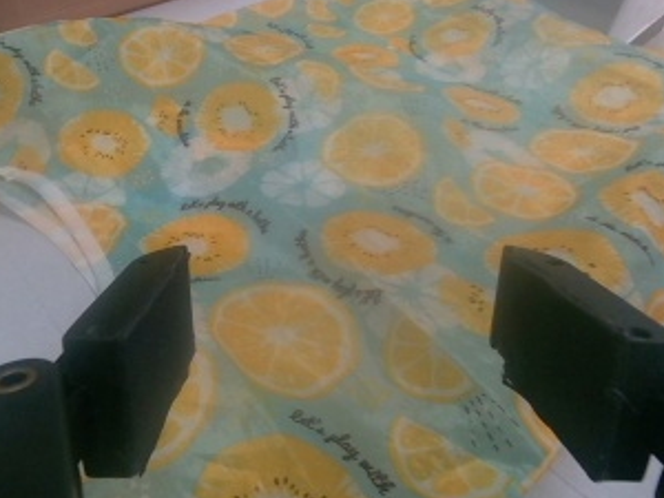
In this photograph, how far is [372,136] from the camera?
254 millimetres

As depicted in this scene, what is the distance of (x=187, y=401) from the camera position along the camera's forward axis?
14.0 centimetres

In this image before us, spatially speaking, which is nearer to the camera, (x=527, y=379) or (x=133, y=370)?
(x=133, y=370)

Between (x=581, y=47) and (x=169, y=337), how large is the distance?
12.33 inches

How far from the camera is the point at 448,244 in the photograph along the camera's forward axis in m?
0.20

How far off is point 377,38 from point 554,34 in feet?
0.38

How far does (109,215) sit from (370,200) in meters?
0.12

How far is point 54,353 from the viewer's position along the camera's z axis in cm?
17.4

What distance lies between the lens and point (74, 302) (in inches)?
7.47

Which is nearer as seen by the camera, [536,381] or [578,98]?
[536,381]

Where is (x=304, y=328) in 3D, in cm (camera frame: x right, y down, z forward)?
(-1.0, 2.8, 17.0)

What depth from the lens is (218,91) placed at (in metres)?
0.27

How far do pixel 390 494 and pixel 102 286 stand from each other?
0.449 ft

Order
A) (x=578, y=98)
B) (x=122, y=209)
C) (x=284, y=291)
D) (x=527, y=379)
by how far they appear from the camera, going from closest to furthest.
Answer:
(x=527, y=379)
(x=284, y=291)
(x=122, y=209)
(x=578, y=98)

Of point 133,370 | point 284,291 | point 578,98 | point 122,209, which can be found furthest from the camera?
point 578,98

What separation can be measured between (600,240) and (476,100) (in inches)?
4.41

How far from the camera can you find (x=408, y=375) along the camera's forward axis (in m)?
0.16

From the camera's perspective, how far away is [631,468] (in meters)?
0.07

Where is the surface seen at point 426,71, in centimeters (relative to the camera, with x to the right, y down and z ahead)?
(5.9, -11.1, 30.7)

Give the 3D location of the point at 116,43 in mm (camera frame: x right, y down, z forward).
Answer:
(-124, -119, 268)

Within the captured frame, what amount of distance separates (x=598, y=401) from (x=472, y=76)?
0.26 meters

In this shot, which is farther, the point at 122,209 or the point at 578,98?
the point at 578,98

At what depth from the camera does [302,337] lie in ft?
0.55
